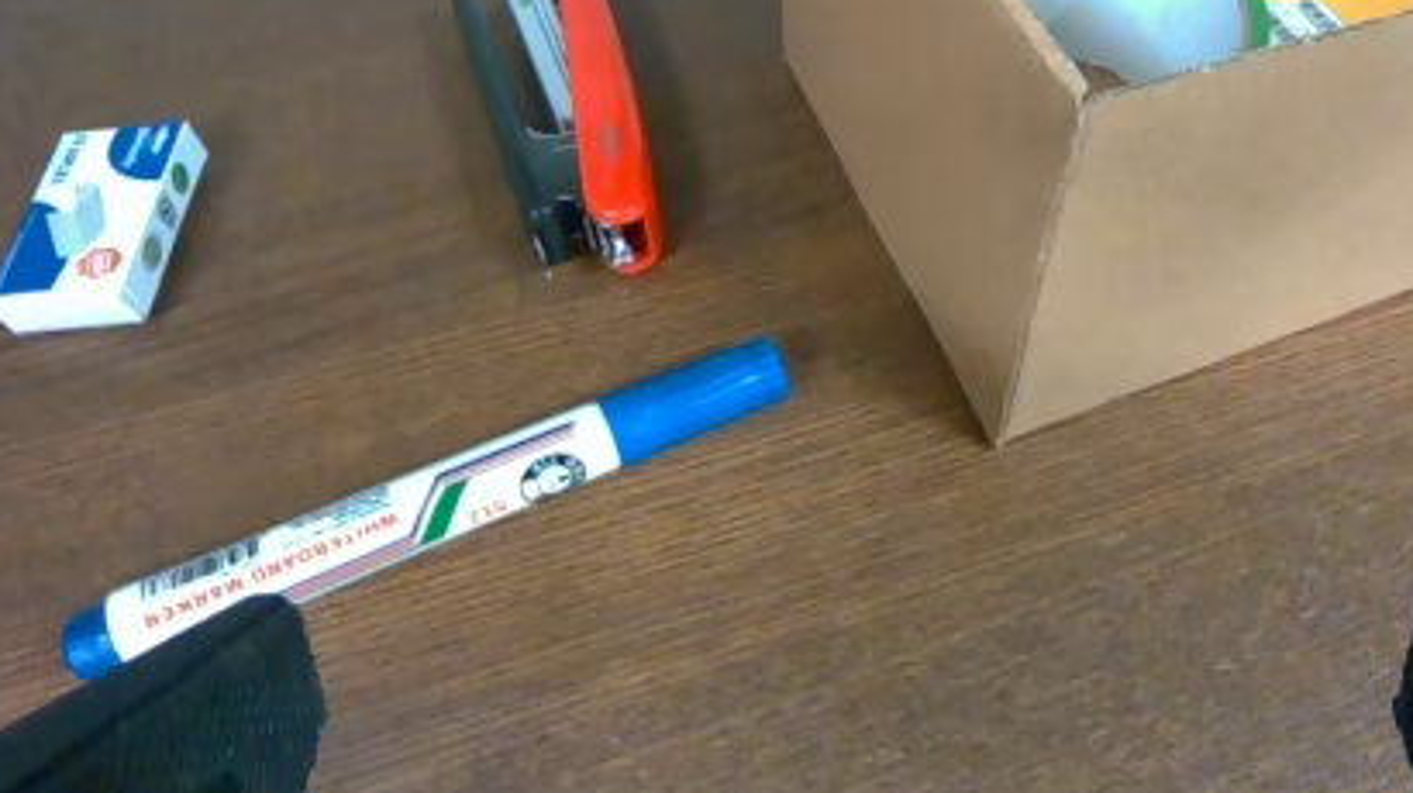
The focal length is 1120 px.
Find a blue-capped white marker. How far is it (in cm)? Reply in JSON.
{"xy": [446, 498], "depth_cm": 21.4}
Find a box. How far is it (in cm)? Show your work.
Location: (108, 205)
Endpoints: (57, 328), (147, 127)
Apparent size = √((147 − 57)² + (328 − 127)²) = 220 px
Actual size ≈ 5.3 cm
Distance = focal length × actual size / apparent size = 1120 × 5.3 / 220 = 27.0 cm
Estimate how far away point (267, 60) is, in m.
0.31
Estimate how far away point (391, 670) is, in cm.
20.7
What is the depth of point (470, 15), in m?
0.30
